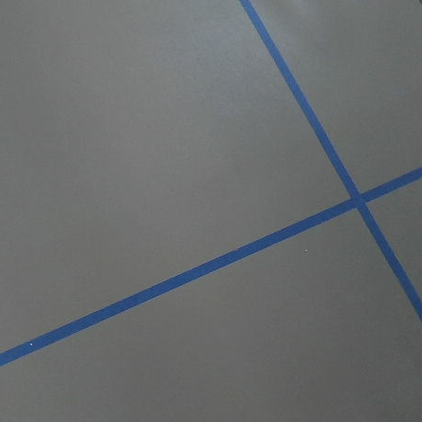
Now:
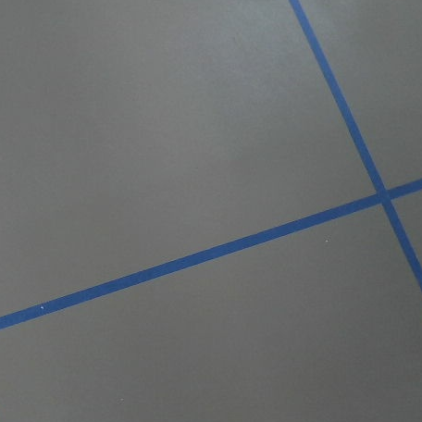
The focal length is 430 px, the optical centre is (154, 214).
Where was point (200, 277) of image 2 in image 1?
[185, 298]
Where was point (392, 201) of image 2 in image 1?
[367, 204]
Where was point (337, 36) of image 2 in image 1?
[298, 47]
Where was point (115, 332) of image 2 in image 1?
[105, 362]
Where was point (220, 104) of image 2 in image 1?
[190, 124]
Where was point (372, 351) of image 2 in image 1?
[361, 355]
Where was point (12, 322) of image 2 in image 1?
[3, 362]
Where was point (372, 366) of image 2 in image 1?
[362, 370]
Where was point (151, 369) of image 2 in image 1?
[144, 395]
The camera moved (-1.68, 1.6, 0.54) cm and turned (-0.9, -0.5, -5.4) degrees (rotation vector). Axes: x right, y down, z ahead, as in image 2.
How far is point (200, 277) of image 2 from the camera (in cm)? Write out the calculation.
Match in image 1: (185, 298)
Lens distortion: small
With the camera's turn undone = (185, 298) rotated by (0.9, 0.5, 5.4) degrees = (181, 294)
Parallax in x = 181 − 200 = -19 px
Pixels from centre = 181 − 154 = 27 px
Depth = (focal length × move right − pixels from centre × move ahead) / parallax = (430 × (-1.68) − 27 × 0.54) / (-19) = (-722.4 − 14.58) / (-19) = -736.98 / (-19) = 38.8 cm
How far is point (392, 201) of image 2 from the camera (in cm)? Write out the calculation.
Match in image 1: (367, 204)
Lens distortion: small
With the camera's turn undone = (367, 204) rotated by (0.9, 0.5, 5.4) degrees = (372, 218)
Parallax in x = 372 − 392 = -20 px
Pixels from centre = 372 − 154 = 218 px
Depth = (focal length × move right − pixels from centre × move ahead) / parallax = (430 × (-1.68) − 218 × 0.54) / (-20) = (-722.4 − 117.72) / (-20) = -840.12 / (-20) = 42.0 cm
